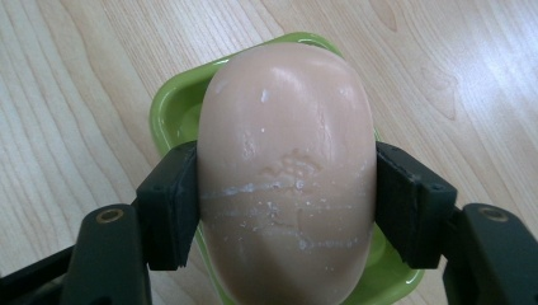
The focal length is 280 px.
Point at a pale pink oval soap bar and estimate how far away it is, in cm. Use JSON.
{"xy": [286, 142], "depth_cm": 7.6}
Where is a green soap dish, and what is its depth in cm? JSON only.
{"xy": [388, 280], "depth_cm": 12.7}
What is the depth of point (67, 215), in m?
0.139
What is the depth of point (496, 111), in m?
0.179
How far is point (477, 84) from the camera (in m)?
0.179
